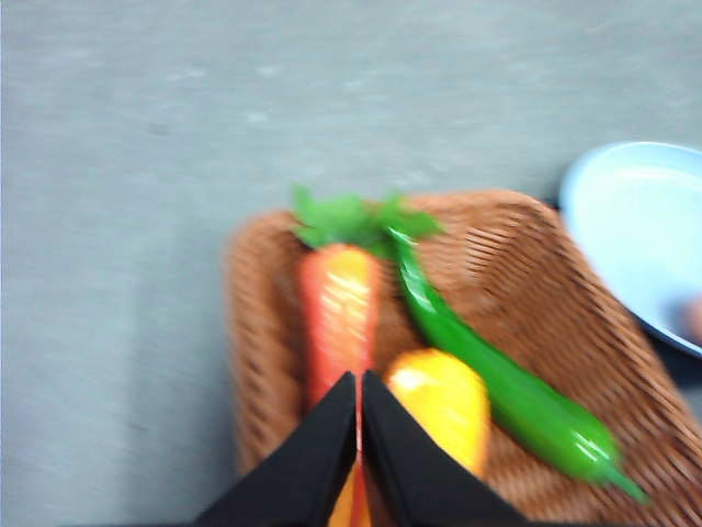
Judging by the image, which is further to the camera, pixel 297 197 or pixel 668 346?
pixel 668 346

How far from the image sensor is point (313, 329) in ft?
0.806

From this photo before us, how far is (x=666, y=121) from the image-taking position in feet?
1.656

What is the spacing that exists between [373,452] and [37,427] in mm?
240

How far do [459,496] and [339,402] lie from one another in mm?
39

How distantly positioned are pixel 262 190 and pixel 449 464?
32.8cm

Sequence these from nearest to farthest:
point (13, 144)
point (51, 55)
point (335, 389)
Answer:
point (335, 389), point (13, 144), point (51, 55)

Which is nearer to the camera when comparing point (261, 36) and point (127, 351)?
point (127, 351)

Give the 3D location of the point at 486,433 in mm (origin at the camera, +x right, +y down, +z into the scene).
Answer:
(65, 91, 267)

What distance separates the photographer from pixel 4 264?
317mm

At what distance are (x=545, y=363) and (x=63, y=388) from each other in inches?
10.56

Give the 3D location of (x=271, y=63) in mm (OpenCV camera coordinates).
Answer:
(-93, -198, 497)

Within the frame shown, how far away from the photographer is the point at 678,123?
1.655 feet

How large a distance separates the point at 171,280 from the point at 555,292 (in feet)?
0.780

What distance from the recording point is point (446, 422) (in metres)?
0.220

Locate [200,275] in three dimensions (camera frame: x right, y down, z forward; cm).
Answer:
(-10.8, 0.8, 32.8)

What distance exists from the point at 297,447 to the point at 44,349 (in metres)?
0.260

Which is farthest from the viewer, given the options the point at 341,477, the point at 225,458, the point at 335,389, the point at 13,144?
the point at 13,144

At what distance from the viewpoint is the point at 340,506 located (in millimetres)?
93

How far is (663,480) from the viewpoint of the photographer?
0.227 meters

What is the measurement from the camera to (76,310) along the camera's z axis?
302mm

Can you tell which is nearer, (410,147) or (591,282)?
(591,282)

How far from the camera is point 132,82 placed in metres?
0.452
